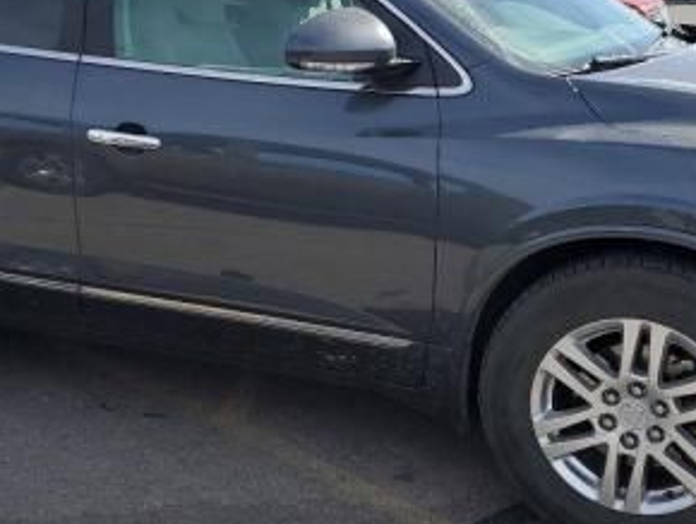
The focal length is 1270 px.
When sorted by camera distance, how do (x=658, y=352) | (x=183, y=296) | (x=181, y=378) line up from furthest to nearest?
(x=181, y=378), (x=183, y=296), (x=658, y=352)

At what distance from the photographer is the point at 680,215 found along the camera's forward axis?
3.17 metres

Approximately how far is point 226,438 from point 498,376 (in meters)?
1.15

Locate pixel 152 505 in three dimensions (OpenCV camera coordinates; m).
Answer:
(-0.59, 0.73, 3.80)

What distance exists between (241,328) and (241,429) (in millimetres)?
628

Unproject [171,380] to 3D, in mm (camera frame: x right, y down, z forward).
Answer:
(-660, 444, 4735)

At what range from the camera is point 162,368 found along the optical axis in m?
4.85

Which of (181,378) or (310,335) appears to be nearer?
(310,335)

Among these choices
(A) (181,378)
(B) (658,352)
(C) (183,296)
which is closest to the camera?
(B) (658,352)

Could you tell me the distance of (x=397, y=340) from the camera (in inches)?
142

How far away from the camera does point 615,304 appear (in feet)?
10.8

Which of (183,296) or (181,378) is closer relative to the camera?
(183,296)

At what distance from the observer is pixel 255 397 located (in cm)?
457

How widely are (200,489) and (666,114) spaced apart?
70.1 inches

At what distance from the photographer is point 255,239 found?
3.68 meters

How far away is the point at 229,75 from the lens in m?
3.70

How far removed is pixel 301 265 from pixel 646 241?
98 centimetres

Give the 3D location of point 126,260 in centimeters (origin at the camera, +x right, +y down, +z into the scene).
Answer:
(-69, 0, 391)

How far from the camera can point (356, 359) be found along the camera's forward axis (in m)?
3.70

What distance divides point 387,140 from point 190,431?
139 cm

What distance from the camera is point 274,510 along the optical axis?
3.76 meters

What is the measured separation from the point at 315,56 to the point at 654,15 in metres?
2.15
